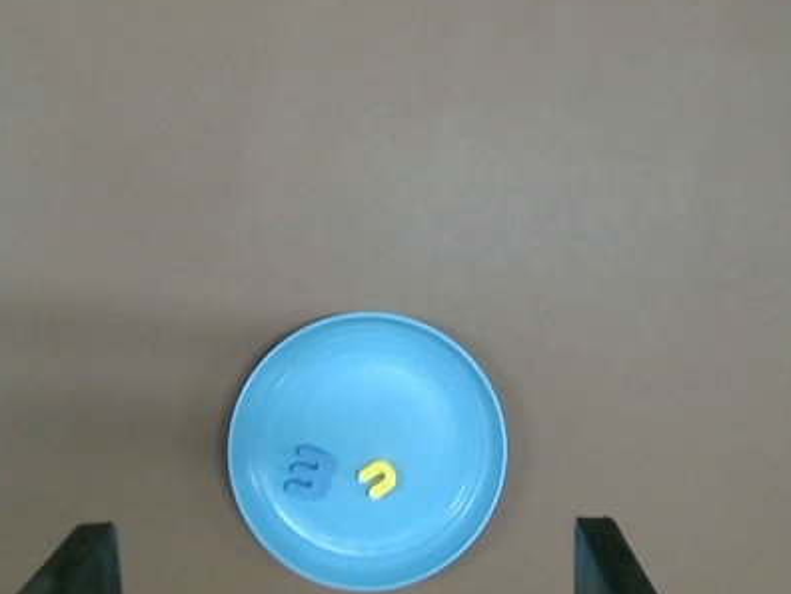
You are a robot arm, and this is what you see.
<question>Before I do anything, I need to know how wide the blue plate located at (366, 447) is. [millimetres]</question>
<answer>about 197 mm</answer>
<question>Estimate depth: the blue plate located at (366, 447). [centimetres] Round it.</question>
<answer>about 56 cm</answer>
